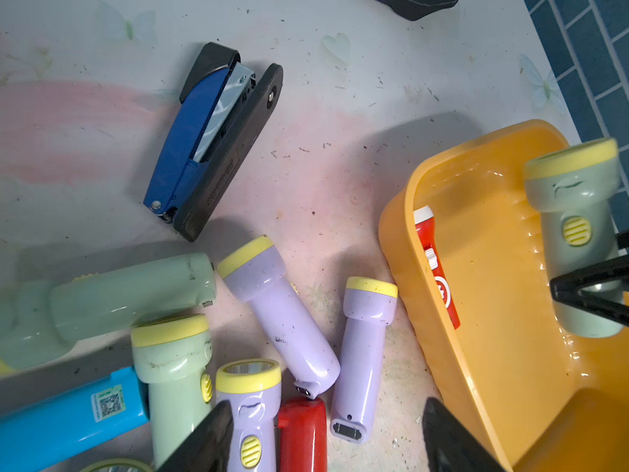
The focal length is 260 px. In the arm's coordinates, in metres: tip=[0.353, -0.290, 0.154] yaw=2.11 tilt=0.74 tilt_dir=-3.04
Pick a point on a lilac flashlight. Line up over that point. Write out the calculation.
Lilac flashlight: at (368, 295)
Where the gripper would land: (267, 347)
Gap right in the picture ≈ 0.075 m
Gap up in the picture ≈ 0.039 m
Picture right, in the arm's axes = (cos(yaw), sin(yaw)) = (cos(2.11), sin(2.11)) = (-0.513, 0.858)
Picture up, in the arm's axes = (-sin(yaw), cos(yaw)) = (-0.858, -0.513)
Move = gap right · picture right + gap up · picture up = 0.075 · (-0.513, 0.858) + 0.039 · (-0.858, -0.513) = (-0.072, 0.044) m
New position = tip + move = (0.353, -0.290) + (-0.072, 0.044) = (0.281, -0.246) m
Distance to move = √((-0.072)² + 0.044²) = 0.084 m
Already lined up (within 0.02 m)? 0.084 ≥ 0.02, so no
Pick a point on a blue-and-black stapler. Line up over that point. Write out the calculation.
Blue-and-black stapler: at (230, 102)
Where the gripper would land: (267, 347)
Gap right in the picture ≈ -0.041 m
Gap up in the picture ≈ 0.185 m
Picture right, in the arm's axes = (cos(yaw), sin(yaw)) = (cos(2.11), sin(2.11)) = (-0.513, 0.858)
Picture up, in the arm's axes = (-sin(yaw), cos(yaw)) = (-0.858, -0.513)
Move = gap right · picture right + gap up · picture up = -0.041 · (-0.513, 0.858) + 0.185 · (-0.858, -0.513) = (-0.138, -0.130) m
New position = tip + move = (0.353, -0.290) + (-0.138, -0.130) = (0.215, -0.420) m
Distance to move = √((-0.138)² + (-0.130)²) = 0.190 m
Already lined up (within 0.02 m)? 0.190 ≥ 0.02, so no
